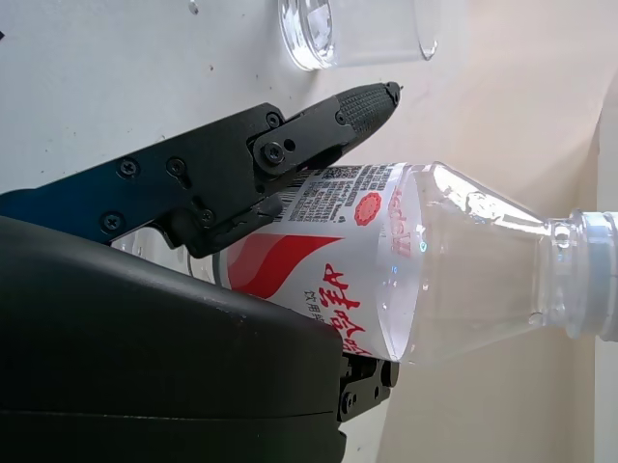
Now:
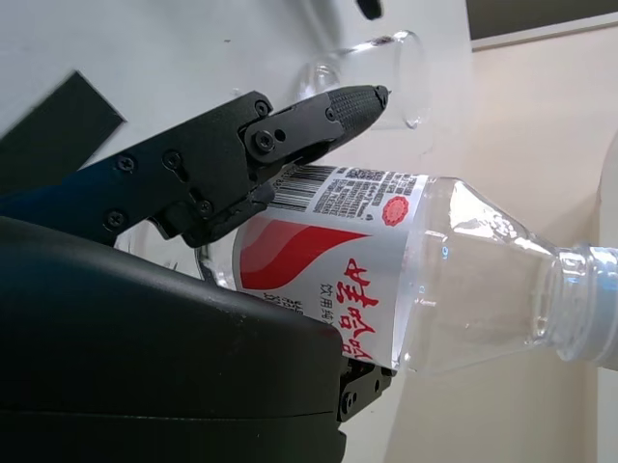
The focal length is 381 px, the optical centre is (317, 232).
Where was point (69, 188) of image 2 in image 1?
on the gripper
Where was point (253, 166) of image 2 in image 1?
on the gripper
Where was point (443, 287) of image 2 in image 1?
moved
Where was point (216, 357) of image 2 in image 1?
on the gripper
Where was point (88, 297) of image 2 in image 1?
on the gripper
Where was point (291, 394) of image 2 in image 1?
on the gripper
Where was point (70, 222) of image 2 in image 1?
on the gripper
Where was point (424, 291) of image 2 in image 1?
moved
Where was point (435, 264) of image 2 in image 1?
moved
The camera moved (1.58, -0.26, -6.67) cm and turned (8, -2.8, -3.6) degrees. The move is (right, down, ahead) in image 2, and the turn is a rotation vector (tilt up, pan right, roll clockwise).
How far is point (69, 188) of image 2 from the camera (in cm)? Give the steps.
Match in image 1: it moves with the camera, so can't triangulate
Depth ~ 6.8 cm
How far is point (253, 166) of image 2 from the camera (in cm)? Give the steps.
Match in image 1: it moves with the camera, so can't triangulate
Depth ~ 9.0 cm
